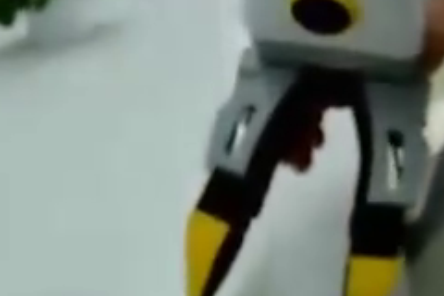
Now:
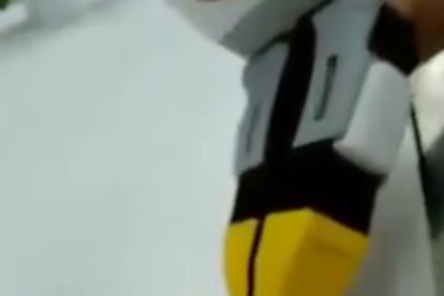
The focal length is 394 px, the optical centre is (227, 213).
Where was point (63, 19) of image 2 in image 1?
[66, 41]
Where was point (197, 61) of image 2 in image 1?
[204, 96]
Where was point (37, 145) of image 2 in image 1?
[62, 166]
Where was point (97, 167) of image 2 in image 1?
[124, 191]
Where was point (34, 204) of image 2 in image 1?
[67, 221]
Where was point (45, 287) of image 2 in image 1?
out of view
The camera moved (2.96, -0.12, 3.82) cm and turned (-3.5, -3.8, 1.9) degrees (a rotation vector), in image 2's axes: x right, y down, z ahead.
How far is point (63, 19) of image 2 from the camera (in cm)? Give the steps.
In image 1: (66, 41)
Lens distortion: too large to triangulate
Estimated depth ~ 65.6 cm
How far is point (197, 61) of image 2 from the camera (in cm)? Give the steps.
In image 1: (204, 96)
Lens distortion: too large to triangulate
Estimated depth ~ 39.3 cm
